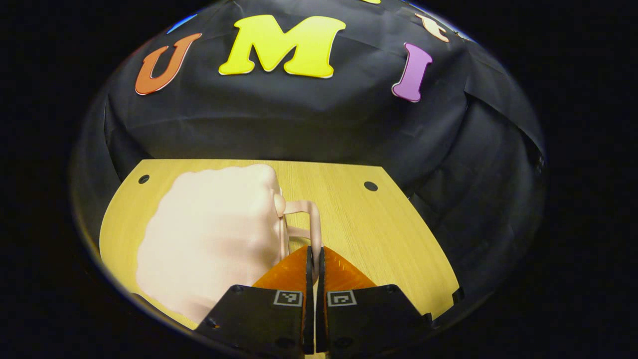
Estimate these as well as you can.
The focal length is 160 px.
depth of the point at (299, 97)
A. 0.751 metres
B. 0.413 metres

B

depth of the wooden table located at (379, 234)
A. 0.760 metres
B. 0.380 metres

B

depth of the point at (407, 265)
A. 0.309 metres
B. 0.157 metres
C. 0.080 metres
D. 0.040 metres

A

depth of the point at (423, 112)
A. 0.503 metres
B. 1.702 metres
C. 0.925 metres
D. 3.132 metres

A

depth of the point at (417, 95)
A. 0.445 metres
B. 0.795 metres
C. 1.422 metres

A

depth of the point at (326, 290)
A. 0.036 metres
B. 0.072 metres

B

